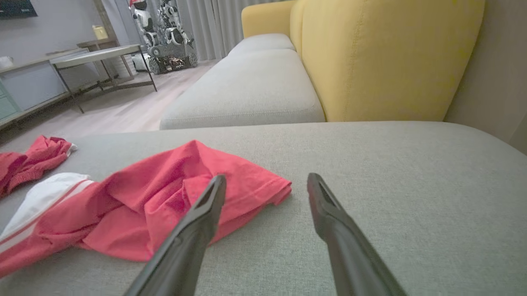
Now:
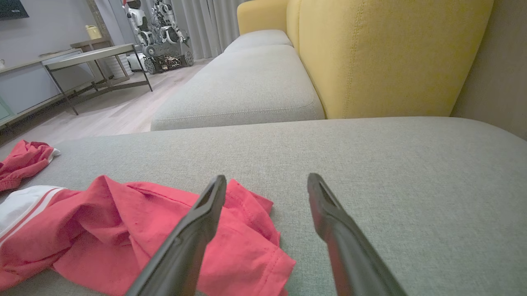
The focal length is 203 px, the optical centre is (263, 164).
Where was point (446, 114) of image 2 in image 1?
[439, 118]
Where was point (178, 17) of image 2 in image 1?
[184, 19]
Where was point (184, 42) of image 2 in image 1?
[189, 43]
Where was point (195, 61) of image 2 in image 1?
[199, 62]
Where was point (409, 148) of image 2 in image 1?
[399, 149]
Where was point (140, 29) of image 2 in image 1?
[146, 30]
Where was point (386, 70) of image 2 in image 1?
[382, 77]
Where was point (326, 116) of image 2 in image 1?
[326, 119]
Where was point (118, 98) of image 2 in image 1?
[123, 97]
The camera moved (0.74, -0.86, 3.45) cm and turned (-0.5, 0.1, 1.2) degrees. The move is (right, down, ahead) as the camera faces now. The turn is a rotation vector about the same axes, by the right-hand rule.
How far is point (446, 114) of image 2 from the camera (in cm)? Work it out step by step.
Match in image 1: (439, 118)
Lens distortion: small
Corrected for the turn = (439, 118) rotated by (0.5, -0.1, -1.2) degrees = (438, 113)
Shift in x = 438 − 446 = -8 px, too small to triangulate
Depth by eye ≈ 51.4 cm
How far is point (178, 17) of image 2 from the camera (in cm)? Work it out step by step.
Match in image 1: (184, 19)
Lens distortion: small
Corrected for the turn = (184, 19) rotated by (0.5, -0.1, -1.2) degrees = (180, 18)
Shift in x = 180 − 178 = 2 px, too small to triangulate
Depth by eye ≈ 311.7 cm
